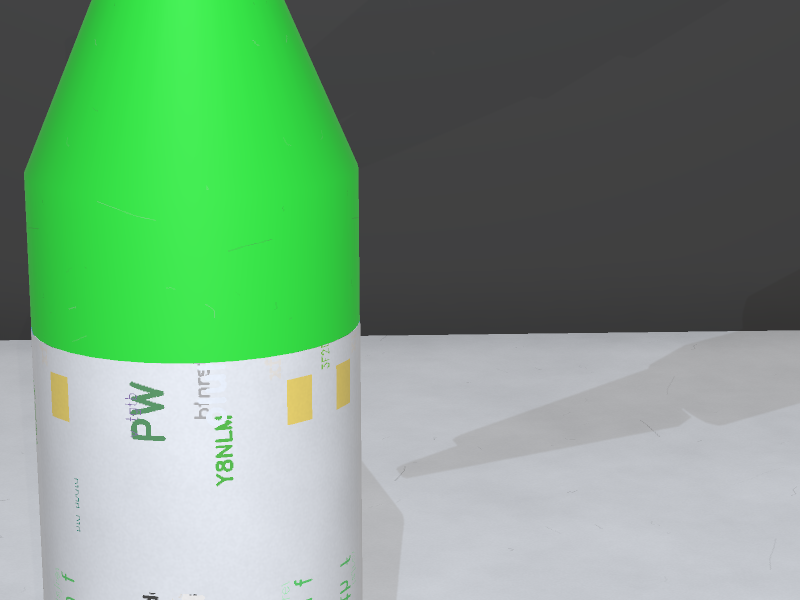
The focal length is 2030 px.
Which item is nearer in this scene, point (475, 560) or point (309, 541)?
point (309, 541)

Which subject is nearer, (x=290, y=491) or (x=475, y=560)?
(x=290, y=491)

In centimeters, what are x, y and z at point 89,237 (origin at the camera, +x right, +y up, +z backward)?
(-6.7, 1.3, -43.4)

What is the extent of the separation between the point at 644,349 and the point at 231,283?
61.8 centimetres

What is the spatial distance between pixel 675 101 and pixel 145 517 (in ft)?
2.10

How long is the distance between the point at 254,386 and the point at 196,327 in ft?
0.06

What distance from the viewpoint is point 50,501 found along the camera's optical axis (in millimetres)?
462

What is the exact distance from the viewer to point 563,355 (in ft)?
3.34

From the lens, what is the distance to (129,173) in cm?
42.9

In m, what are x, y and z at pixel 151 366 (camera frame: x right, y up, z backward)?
(-0.053, -0.014, -0.436)

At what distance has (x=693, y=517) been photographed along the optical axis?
30.84 inches

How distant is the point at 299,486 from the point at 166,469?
0.100ft

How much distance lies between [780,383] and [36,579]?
0.40 meters

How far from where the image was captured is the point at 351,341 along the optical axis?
46.2 centimetres

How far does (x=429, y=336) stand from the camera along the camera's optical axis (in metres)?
1.06

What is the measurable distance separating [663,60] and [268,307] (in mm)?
627

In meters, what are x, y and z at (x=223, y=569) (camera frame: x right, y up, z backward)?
(-0.039, -0.059, -0.447)

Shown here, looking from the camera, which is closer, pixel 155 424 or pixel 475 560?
pixel 155 424

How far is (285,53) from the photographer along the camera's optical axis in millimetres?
445

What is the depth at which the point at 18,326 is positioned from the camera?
1050 millimetres

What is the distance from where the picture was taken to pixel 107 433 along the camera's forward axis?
1.454 ft
